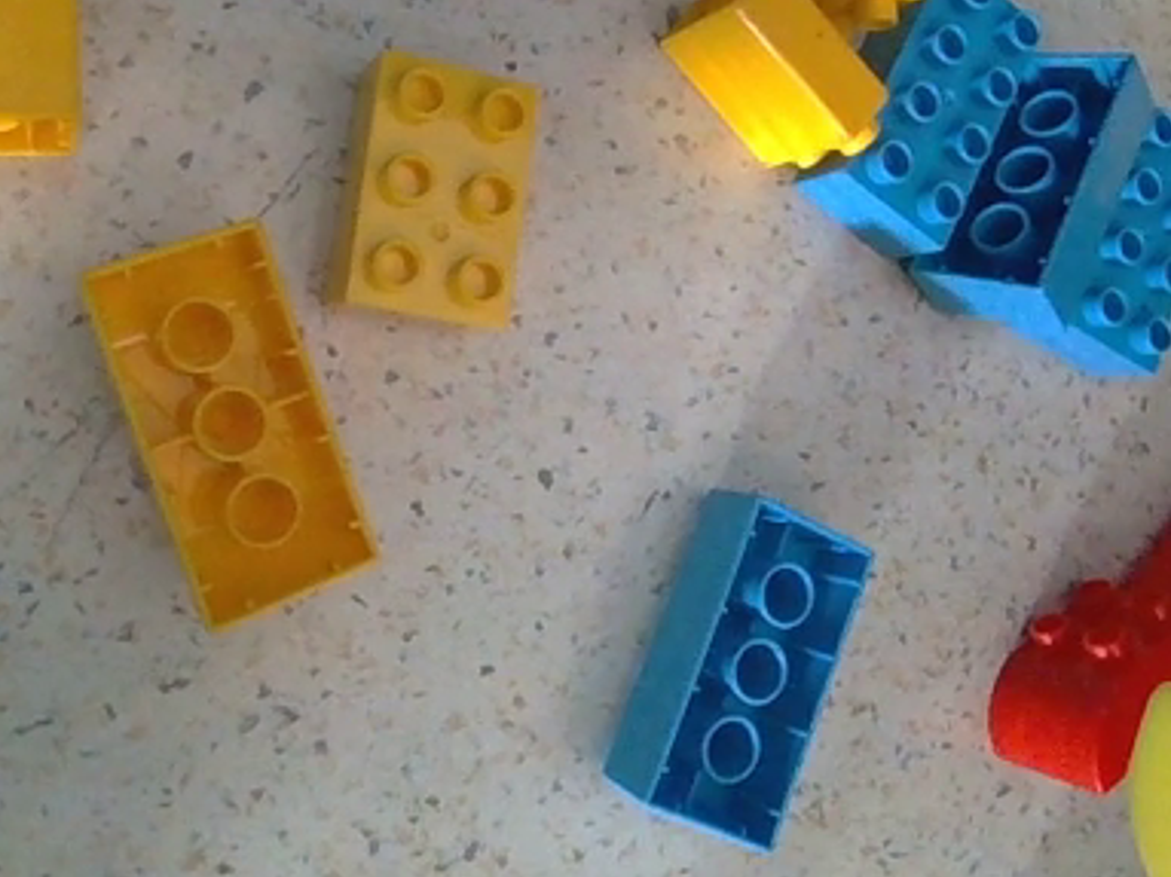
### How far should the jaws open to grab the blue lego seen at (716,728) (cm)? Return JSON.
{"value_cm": 3.5}

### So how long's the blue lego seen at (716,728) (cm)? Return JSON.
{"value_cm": 6.3}

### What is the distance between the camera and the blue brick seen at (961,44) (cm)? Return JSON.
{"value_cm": 26.6}

